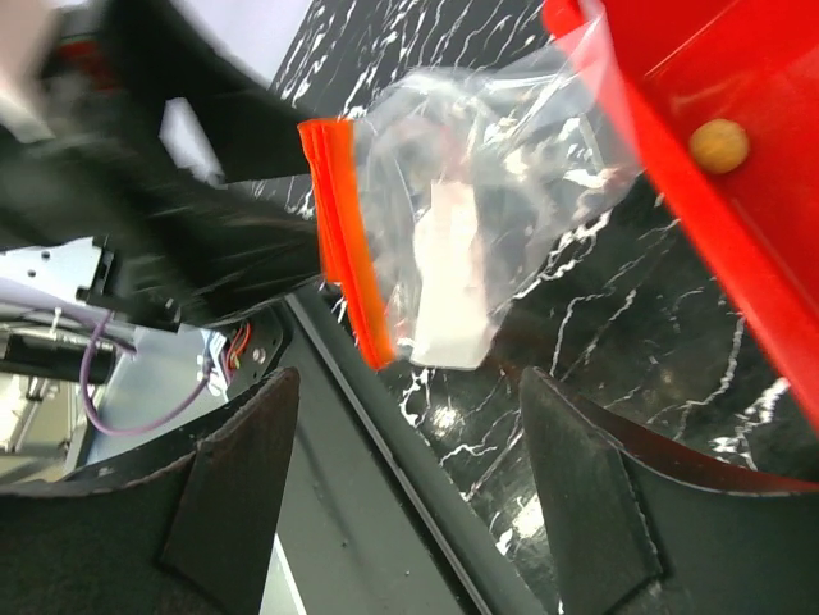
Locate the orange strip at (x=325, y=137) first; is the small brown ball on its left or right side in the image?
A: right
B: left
A
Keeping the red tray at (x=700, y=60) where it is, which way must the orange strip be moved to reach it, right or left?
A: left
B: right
B
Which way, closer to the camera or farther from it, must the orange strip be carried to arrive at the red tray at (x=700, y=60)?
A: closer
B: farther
B
